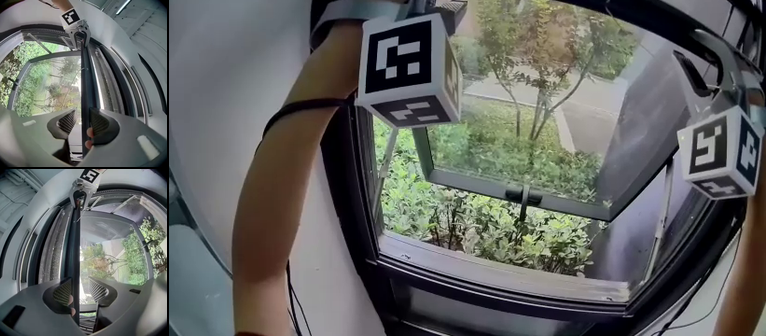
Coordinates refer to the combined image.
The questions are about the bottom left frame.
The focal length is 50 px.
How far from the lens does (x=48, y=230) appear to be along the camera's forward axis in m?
0.217

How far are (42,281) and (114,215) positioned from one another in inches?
27.65

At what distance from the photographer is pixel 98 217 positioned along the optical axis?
415 millimetres

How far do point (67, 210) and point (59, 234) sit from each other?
0.277 meters

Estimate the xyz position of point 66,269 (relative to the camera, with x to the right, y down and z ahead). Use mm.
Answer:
(-41, 42, 114)

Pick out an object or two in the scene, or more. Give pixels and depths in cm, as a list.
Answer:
- screen bar (74, 250): 12.7 cm

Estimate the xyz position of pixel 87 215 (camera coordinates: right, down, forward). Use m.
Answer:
(0.043, -0.344, 0.398)

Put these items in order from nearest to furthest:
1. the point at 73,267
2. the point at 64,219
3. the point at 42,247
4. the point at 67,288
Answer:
1. the point at 67,288
2. the point at 73,267
3. the point at 42,247
4. the point at 64,219

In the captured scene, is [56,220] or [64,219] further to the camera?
[64,219]

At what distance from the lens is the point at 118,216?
0.377m

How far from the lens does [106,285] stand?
65 millimetres

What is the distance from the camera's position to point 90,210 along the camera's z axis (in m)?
0.362

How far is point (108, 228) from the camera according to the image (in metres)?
0.527

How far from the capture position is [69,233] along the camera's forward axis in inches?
5.50

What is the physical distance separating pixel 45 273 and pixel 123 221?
2.539ft

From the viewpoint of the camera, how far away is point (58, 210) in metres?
0.290

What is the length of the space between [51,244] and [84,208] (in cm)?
23.6

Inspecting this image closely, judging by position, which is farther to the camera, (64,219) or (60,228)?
(64,219)
